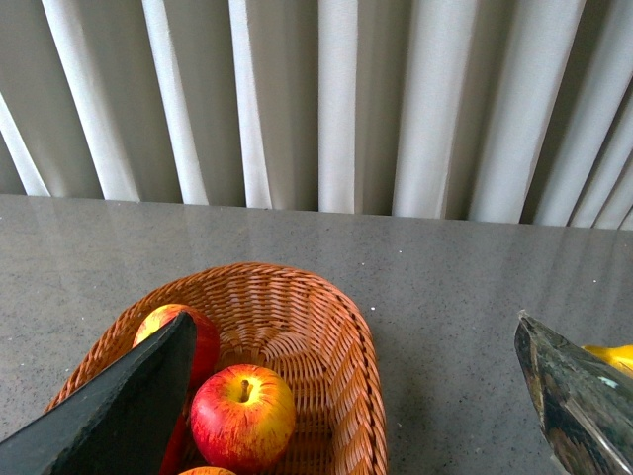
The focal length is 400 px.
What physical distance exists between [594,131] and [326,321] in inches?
19.20

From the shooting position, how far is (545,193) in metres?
0.646

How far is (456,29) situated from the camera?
0.507 metres

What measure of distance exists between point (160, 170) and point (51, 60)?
0.231m

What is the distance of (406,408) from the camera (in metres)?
0.358

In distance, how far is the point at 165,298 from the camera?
1.272 feet

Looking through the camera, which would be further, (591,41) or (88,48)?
(88,48)

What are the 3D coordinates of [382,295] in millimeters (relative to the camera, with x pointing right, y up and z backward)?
(84, -65, -497)

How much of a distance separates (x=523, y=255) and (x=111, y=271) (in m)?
0.592

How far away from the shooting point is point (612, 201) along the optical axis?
2.029 feet

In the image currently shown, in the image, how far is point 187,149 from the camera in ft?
2.110

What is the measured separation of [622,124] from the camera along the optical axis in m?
0.549

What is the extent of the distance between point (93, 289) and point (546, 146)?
2.257 feet

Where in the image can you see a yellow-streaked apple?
(201,338)

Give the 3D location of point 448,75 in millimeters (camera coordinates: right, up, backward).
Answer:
(184, 232, -542)

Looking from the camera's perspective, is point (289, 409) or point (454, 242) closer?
point (289, 409)

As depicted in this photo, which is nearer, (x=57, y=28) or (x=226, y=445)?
(x=226, y=445)

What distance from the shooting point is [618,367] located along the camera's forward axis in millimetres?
384

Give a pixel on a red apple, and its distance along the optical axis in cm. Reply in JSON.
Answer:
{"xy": [242, 416], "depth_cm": 25.6}
